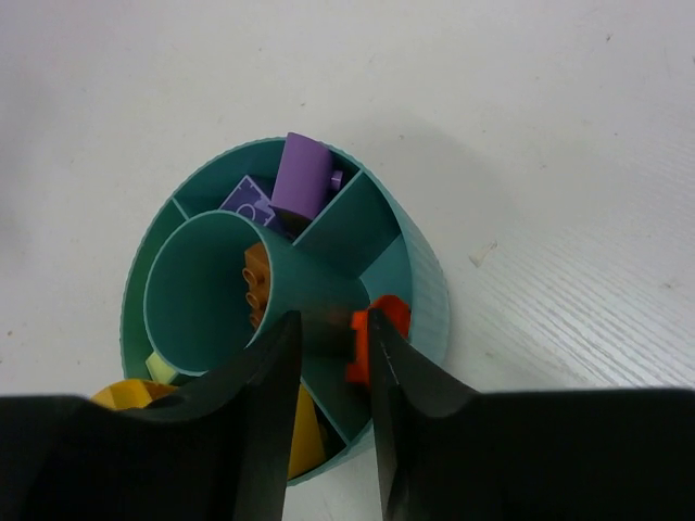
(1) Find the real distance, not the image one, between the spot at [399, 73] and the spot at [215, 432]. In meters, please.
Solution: 0.285
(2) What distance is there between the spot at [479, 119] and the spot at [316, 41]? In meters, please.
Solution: 0.149
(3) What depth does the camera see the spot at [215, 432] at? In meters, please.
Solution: 0.054
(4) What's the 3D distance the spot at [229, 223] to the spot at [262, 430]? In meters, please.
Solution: 0.108
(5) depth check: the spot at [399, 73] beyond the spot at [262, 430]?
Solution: yes
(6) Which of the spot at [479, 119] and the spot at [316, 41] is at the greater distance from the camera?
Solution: spot at [316, 41]
